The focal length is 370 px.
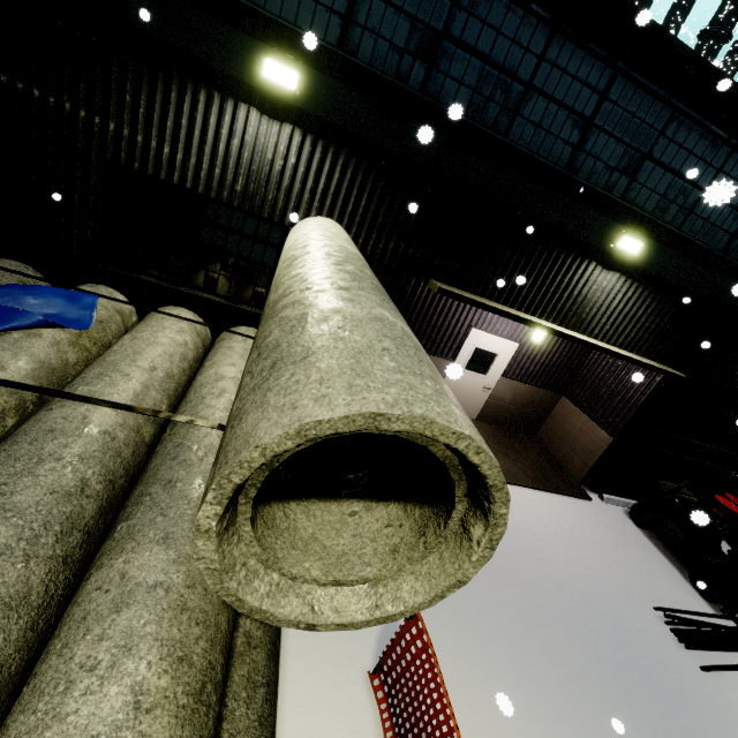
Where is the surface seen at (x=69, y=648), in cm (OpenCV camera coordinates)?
(-160, 150, 198)

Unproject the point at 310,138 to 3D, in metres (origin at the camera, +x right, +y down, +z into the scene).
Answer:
(-0.82, -3.23, 5.18)

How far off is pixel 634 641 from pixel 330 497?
6766 mm

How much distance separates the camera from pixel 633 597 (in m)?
6.58

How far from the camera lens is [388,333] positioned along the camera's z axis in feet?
5.29

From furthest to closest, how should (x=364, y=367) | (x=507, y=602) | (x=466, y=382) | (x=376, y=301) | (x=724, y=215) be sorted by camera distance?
(x=466, y=382)
(x=724, y=215)
(x=507, y=602)
(x=376, y=301)
(x=364, y=367)

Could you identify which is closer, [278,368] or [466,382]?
[278,368]

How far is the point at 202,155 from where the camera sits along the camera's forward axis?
16.7ft

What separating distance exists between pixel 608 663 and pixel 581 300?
5.78 m

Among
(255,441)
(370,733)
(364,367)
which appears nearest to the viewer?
(255,441)

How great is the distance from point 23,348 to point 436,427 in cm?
455

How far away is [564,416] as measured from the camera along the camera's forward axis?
34.1ft

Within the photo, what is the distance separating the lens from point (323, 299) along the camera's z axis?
6.38 ft

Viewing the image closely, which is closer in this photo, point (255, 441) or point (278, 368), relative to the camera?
point (255, 441)

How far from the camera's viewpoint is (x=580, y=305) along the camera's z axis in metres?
7.04

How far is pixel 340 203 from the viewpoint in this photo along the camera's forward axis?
562 centimetres

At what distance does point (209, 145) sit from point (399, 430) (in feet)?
18.4

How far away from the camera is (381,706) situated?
375 cm

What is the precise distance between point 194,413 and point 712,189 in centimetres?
475

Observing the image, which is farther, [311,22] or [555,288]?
[555,288]

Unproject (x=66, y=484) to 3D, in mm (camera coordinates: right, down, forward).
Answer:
(-2203, 843, 2686)

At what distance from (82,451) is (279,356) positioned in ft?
8.30

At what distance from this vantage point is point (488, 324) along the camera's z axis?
9211 mm
